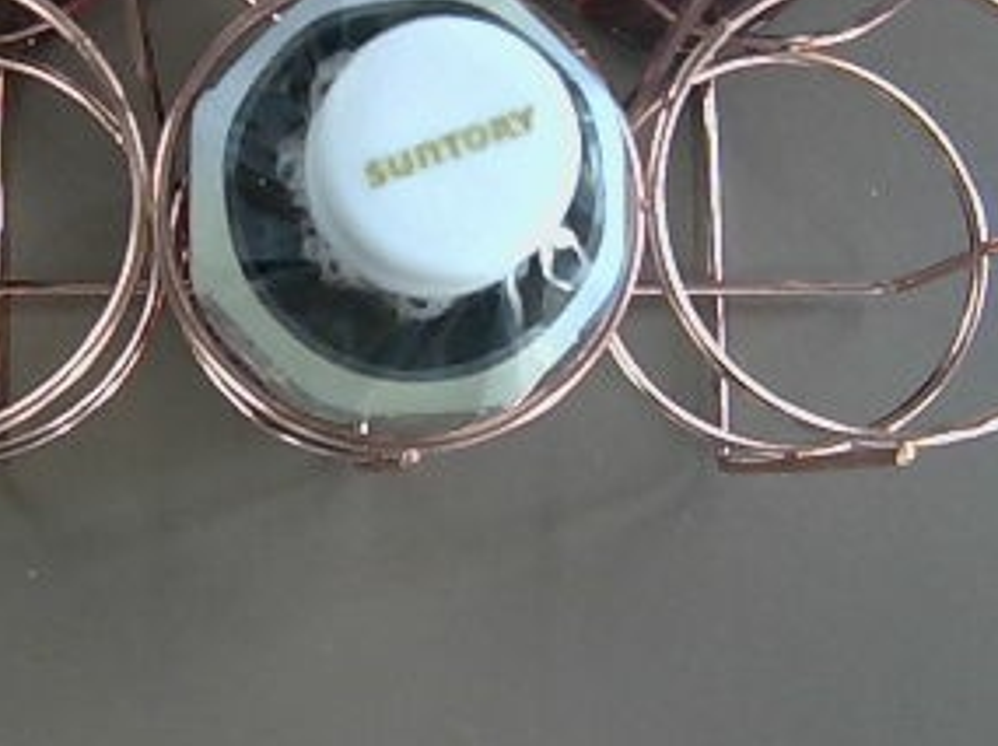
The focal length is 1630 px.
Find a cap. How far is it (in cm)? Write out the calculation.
Pixel: (446, 131)
Edges: (379, 284), (506, 31)
Apparent span = sqrt((506 - 379)^2 + (284 - 31)^2) = 283 px
Actual span ≈ 3.2 cm
Distance = focal length * actual span / apparent span = 1630 * 3.2 / 283 = 18.4 cm
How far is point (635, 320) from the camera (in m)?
0.406
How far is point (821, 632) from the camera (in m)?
0.399
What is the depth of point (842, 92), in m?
0.415
